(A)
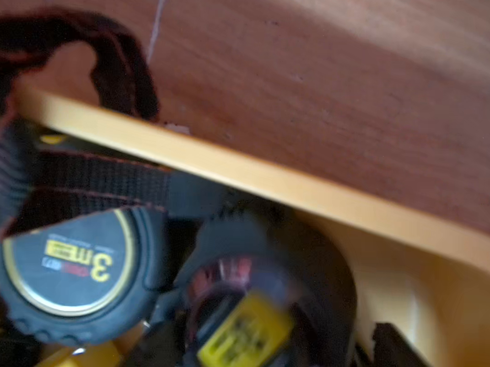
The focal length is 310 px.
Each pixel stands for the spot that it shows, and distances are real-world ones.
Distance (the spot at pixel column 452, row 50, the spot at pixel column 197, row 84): 10.2 centimeters
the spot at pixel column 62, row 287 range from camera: 11.1 centimeters
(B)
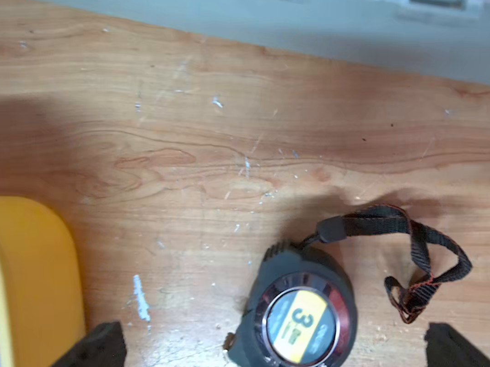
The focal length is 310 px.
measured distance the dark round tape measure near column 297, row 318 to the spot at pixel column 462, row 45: 13.6 centimeters
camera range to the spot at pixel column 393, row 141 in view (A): 11.6 centimeters
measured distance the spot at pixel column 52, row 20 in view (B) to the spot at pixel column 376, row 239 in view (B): 25.2 centimeters
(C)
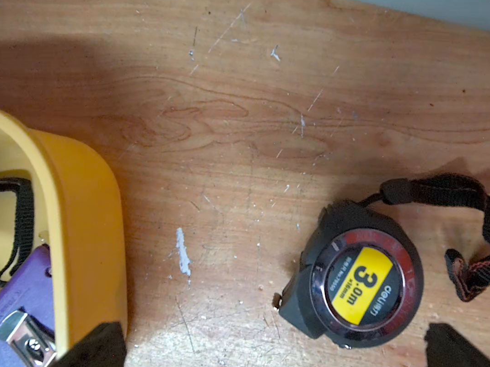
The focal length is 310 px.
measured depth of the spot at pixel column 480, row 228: 15.9 centimeters
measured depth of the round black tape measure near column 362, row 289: 14.1 centimeters
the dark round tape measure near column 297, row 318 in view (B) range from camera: 15.3 centimeters
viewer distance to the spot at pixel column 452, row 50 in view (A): 10.9 centimeters
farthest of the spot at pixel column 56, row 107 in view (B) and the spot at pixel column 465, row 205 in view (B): the spot at pixel column 56, row 107 in view (B)
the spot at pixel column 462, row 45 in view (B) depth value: 11.3 centimeters
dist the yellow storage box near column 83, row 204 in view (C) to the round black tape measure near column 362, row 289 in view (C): 14.0 centimeters
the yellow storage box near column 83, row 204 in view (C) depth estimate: 16.1 centimeters
